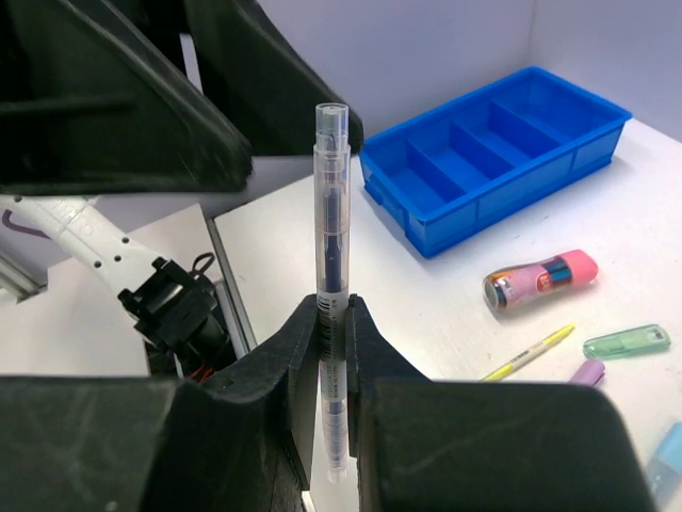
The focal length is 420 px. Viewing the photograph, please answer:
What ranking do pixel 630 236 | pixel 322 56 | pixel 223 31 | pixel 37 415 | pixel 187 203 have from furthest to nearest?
pixel 187 203
pixel 322 56
pixel 630 236
pixel 223 31
pixel 37 415

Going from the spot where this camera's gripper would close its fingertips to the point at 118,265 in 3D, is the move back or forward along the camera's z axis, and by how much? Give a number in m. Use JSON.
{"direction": "forward", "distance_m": 0.273}

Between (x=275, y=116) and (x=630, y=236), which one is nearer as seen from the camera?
(x=275, y=116)

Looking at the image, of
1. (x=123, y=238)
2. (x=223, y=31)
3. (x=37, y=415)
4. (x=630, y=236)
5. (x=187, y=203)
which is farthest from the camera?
(x=187, y=203)

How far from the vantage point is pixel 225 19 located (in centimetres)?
15.0

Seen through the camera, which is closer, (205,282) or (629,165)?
(205,282)

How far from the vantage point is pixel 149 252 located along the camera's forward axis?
437 mm

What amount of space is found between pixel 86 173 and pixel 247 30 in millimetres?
74

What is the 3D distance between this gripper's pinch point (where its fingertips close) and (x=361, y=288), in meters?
0.415

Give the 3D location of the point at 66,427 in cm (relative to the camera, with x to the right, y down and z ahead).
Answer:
(-2.2, 1.3, 3.1)

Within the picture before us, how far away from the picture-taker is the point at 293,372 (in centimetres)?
8.2

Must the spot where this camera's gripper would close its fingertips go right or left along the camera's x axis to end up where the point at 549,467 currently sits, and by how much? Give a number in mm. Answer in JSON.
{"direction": "right", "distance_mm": 20}

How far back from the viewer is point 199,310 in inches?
17.79

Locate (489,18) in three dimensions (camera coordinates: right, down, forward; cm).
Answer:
(25.1, -42.2, 74.6)

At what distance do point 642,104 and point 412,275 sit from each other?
48.2 centimetres

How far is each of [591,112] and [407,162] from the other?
27.8 centimetres

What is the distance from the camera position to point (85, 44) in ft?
0.339

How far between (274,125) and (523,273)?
1.330 feet

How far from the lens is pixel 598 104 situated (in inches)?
23.22

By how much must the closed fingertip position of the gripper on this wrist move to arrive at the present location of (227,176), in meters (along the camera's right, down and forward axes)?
(-0.023, -0.037, -0.051)

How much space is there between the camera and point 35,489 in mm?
29

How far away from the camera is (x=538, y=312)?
1.621 feet

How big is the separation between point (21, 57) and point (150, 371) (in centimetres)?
49.8

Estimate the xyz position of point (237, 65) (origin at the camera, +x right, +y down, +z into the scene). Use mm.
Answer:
(-42, -70, 155)

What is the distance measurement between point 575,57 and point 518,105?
158mm

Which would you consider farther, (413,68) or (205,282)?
(413,68)

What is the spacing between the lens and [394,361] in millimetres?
88
